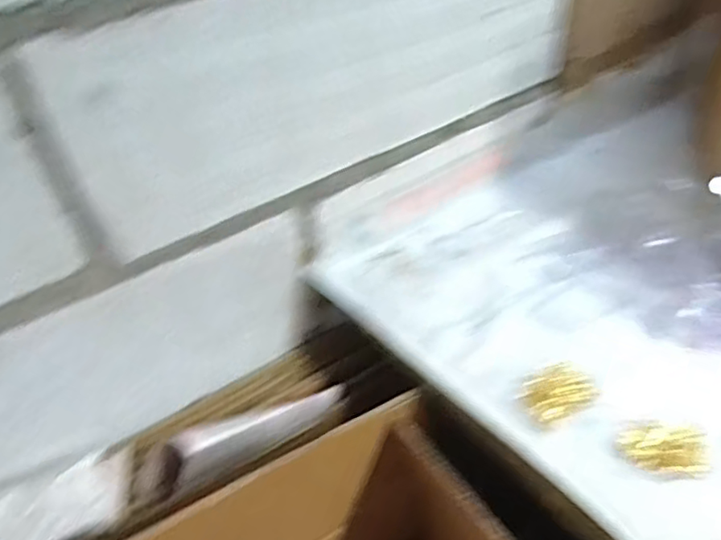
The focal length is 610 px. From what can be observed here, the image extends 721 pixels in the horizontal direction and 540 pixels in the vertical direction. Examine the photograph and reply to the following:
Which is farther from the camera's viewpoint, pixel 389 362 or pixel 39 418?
pixel 389 362

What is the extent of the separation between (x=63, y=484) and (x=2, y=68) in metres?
0.366

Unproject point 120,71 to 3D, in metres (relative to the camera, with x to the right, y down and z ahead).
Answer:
(-0.182, -0.151, 0.473)

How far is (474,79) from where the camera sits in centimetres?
69.5

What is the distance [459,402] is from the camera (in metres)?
0.559

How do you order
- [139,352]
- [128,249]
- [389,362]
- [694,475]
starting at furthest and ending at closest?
[389,362]
[139,352]
[128,249]
[694,475]

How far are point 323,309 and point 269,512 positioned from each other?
0.256 meters

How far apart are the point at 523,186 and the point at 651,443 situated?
0.424 meters

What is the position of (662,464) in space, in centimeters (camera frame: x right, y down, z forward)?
(24.5, 15.8, 47.7)

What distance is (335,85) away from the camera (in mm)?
595

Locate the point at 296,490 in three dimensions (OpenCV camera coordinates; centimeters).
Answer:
(-5.9, 20.5, 56.6)

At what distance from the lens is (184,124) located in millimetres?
526

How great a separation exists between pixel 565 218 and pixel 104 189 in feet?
1.624

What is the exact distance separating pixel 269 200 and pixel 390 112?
0.531ft

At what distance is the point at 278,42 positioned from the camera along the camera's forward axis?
1.766 ft

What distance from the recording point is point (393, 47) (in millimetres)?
610

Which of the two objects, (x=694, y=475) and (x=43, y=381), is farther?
(x=43, y=381)

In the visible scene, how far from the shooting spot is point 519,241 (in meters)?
0.704

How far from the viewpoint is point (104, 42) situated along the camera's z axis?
45.5 centimetres

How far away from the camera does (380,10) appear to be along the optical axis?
0.581 meters

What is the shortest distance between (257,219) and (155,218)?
0.101 meters

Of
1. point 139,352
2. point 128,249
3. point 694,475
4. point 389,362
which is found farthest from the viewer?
point 389,362

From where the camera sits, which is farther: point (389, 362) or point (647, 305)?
point (389, 362)
